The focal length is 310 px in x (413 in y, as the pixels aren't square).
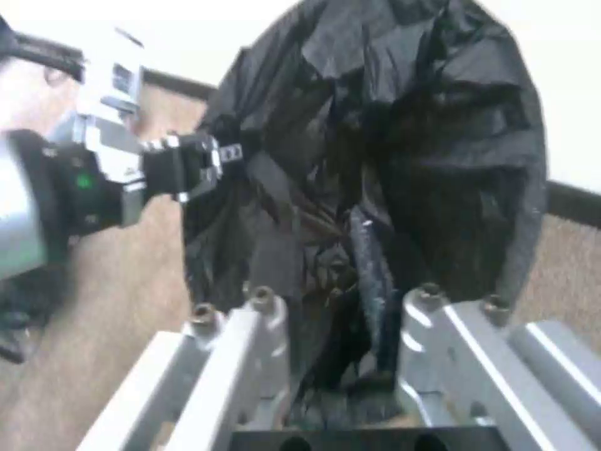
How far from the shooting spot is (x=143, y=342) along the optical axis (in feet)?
2.079

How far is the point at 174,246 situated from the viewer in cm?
72.2

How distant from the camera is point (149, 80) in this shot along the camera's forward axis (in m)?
1.100
